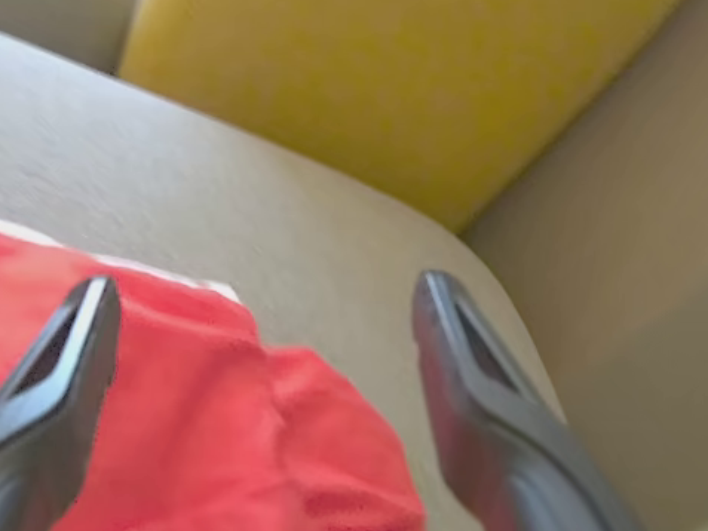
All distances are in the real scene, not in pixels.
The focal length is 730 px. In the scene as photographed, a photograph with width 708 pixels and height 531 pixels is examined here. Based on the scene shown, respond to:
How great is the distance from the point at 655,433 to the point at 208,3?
0.382m

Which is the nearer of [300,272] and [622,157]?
[300,272]

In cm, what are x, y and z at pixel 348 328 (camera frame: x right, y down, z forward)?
(-0.4, 3.0, 36.1)

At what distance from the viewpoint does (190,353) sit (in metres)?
0.220

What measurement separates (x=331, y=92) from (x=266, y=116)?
1.92 inches

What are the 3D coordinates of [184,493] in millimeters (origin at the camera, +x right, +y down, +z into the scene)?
(-46, 62, 204)

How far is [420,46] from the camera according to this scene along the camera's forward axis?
1.471 feet

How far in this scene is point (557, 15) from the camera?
434 millimetres

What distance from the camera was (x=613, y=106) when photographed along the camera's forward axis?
0.475 m

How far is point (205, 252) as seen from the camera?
33.0 centimetres

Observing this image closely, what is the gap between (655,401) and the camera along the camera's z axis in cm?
46.3

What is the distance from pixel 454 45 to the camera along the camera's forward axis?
44.6cm

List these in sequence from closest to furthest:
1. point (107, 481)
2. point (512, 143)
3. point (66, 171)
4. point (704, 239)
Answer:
point (107, 481)
point (66, 171)
point (704, 239)
point (512, 143)

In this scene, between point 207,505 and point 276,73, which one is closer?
point 207,505

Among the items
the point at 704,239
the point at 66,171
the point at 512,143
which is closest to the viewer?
the point at 66,171

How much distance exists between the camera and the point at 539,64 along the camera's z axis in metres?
0.456

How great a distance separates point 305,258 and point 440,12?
17.6 centimetres

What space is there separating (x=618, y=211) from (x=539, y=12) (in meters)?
0.124

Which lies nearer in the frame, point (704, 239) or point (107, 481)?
point (107, 481)

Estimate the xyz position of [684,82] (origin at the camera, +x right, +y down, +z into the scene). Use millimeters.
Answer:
(185, -104, 431)

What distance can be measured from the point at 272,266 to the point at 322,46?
172mm

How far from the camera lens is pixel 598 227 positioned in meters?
0.457

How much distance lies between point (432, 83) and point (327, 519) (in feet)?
0.993
